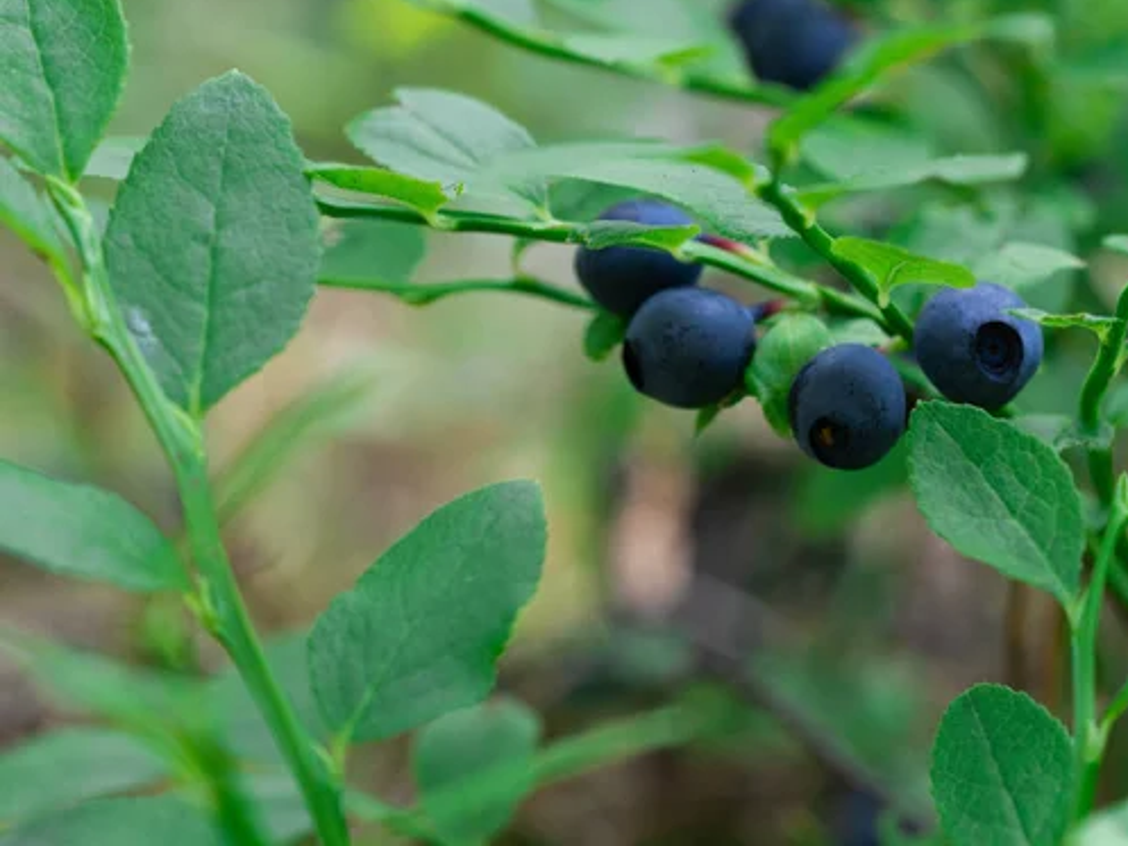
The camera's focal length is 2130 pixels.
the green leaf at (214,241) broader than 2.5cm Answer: Nope
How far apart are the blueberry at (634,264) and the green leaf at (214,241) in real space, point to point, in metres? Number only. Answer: 0.025
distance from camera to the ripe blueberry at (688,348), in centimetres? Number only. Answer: 12.5
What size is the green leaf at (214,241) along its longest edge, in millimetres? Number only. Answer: 19
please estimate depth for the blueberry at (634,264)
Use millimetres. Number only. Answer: 130
